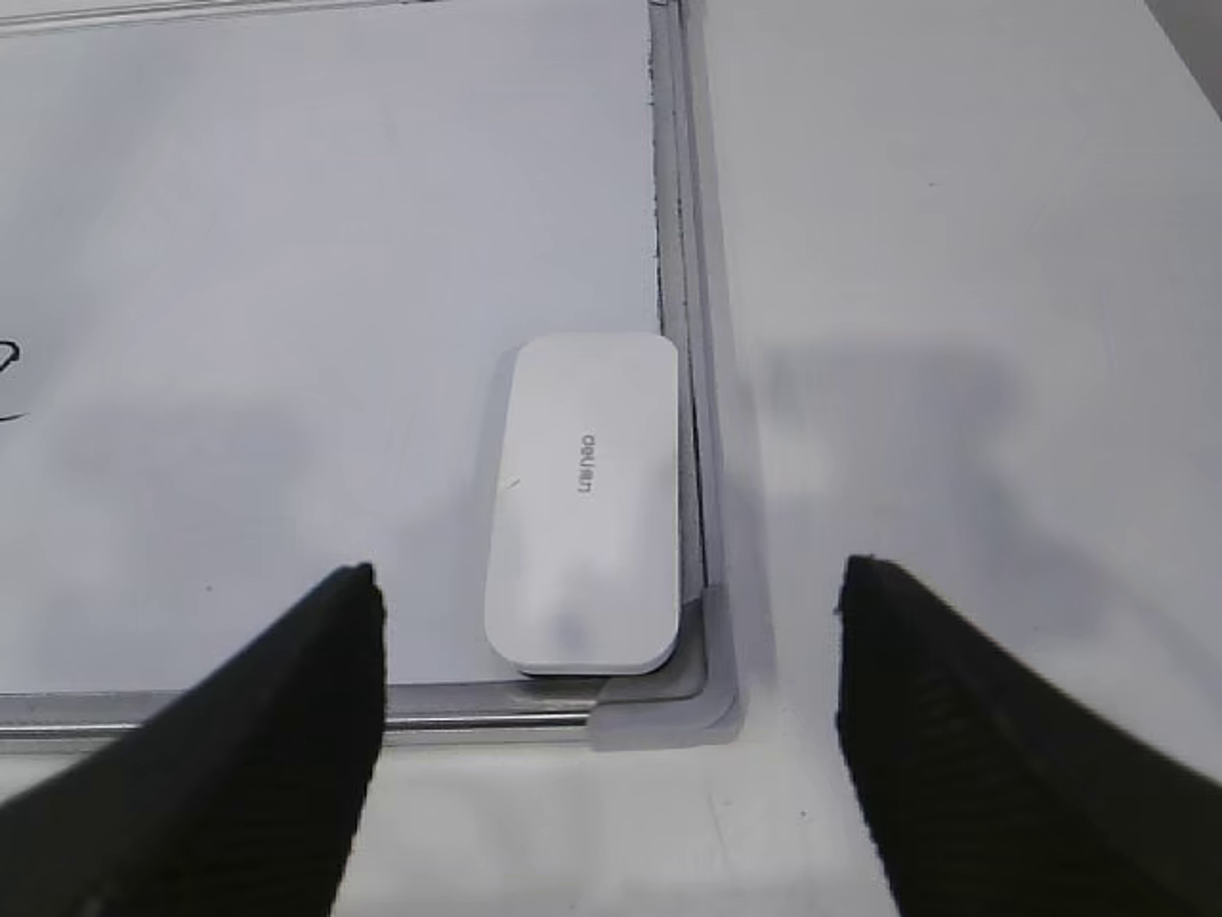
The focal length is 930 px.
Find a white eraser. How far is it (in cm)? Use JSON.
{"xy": [583, 562], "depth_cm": 29.3}
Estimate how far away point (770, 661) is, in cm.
31.1
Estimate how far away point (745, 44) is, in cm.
51.0
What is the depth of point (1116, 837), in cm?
6.6
